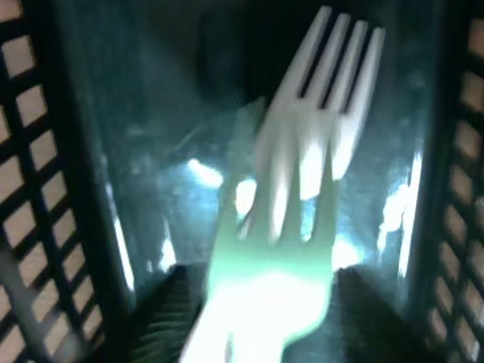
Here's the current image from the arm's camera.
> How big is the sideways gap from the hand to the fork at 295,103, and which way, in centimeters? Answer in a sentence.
The side offset from the fingertips to the fork at 295,103 works out to 1.1 cm to the right.
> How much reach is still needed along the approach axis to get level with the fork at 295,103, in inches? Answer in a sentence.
Along the tool axis, the fork at 295,103 sits beyond the tool tip by 1.5 in.
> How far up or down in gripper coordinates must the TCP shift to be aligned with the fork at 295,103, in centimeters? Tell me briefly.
The gripper should go 2.9 cm up.
